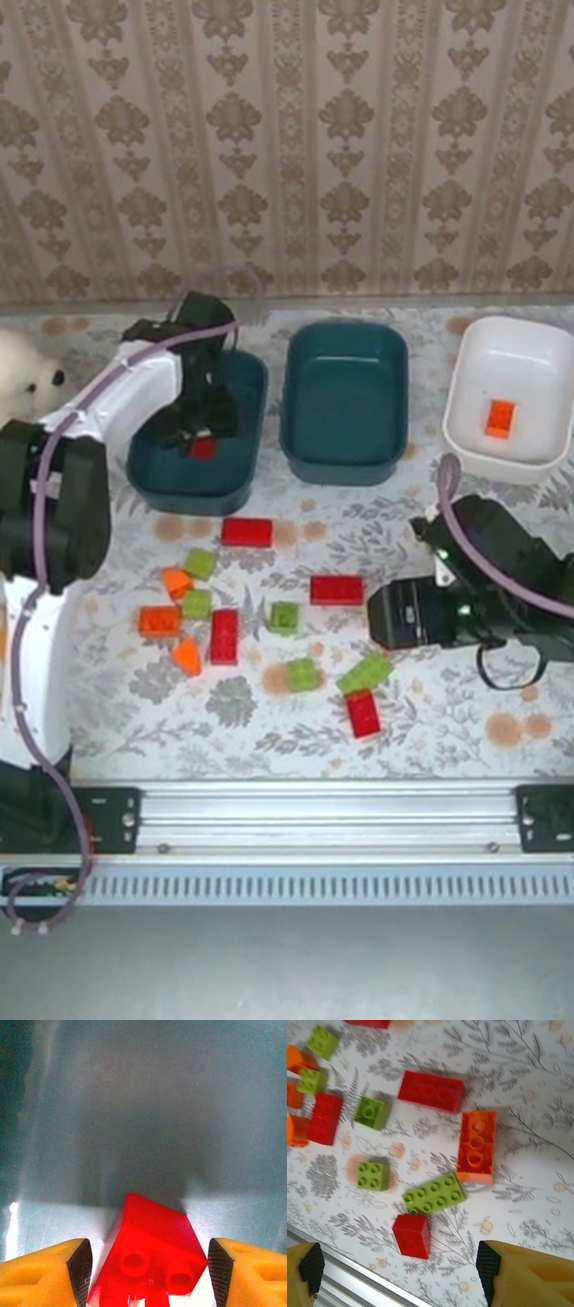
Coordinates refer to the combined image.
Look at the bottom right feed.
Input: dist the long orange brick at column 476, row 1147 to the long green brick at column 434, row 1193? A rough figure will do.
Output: 0.07 m
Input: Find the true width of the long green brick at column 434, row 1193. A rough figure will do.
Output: 0.03 m
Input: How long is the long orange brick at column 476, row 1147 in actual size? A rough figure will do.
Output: 0.07 m
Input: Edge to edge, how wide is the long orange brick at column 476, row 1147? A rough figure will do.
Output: 0.03 m
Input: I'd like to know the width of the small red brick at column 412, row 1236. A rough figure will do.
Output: 0.04 m
